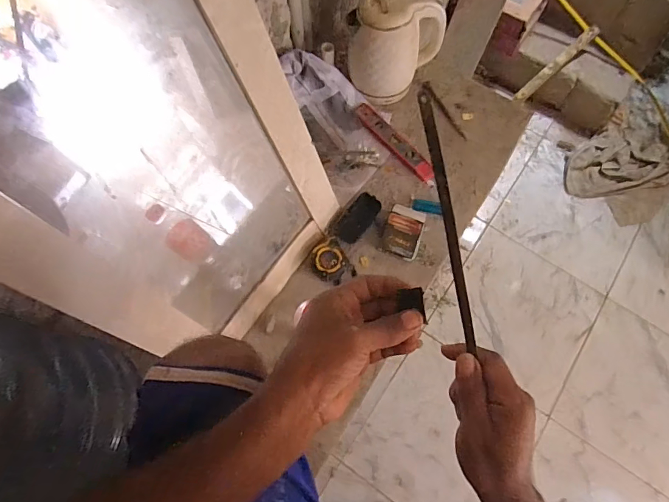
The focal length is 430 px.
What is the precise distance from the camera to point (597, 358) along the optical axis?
1.431 m

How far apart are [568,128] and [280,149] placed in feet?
5.032

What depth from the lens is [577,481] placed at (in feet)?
4.438

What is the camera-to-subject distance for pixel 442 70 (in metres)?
0.970

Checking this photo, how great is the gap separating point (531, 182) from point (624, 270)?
470 mm

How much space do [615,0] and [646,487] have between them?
1.666 m

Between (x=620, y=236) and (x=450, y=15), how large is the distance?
41.50 inches

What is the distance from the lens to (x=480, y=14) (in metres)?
1.546

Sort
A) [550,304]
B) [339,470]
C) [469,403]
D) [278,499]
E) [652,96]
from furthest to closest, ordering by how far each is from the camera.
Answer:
[652,96], [550,304], [339,470], [278,499], [469,403]

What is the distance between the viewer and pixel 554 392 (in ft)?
4.608

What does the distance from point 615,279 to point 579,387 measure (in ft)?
1.401

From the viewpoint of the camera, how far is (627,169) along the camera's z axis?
1630 millimetres

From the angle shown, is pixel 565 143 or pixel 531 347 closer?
pixel 531 347

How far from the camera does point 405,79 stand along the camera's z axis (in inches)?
35.71

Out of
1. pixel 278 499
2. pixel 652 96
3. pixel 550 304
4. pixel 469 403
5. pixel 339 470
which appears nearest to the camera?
pixel 469 403

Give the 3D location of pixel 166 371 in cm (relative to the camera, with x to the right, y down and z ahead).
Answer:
(-13.7, 9.9, 36.7)

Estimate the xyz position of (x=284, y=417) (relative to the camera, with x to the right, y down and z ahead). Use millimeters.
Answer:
(-34, 116, 306)

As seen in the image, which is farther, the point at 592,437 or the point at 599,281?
the point at 599,281

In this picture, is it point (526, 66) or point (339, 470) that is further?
point (526, 66)

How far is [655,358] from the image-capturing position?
142.7cm

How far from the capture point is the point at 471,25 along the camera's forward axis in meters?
1.581

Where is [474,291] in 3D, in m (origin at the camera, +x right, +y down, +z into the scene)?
(0.496, 0.142, 1.496)

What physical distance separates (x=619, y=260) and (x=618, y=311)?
19.8 cm
